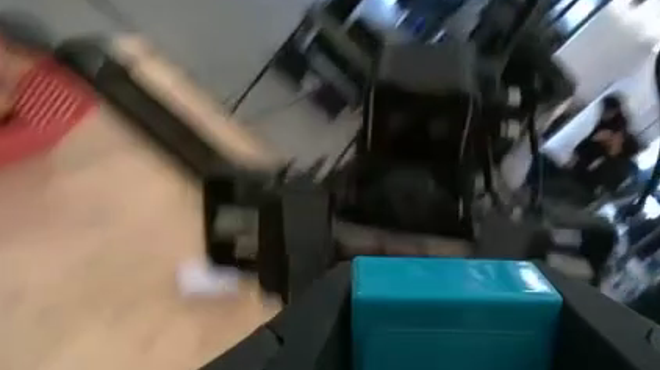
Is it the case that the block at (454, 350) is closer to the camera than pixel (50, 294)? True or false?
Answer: true
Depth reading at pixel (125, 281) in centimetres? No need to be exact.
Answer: 48
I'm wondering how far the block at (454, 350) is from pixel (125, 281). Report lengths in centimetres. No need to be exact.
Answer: 45
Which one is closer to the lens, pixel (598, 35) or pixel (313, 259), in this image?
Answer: pixel (313, 259)
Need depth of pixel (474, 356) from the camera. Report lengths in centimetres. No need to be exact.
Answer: 8
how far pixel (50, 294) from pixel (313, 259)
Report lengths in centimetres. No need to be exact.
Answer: 33
